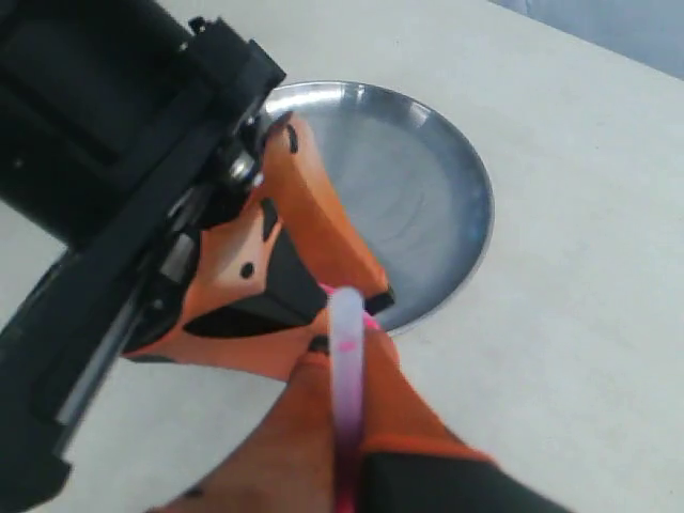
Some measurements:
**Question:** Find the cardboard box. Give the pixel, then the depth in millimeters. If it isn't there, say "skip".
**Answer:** skip

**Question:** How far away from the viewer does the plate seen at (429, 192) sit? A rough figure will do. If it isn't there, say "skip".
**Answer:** Approximately 440 mm.

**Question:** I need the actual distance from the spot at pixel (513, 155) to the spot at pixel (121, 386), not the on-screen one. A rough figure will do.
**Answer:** Approximately 367 mm.

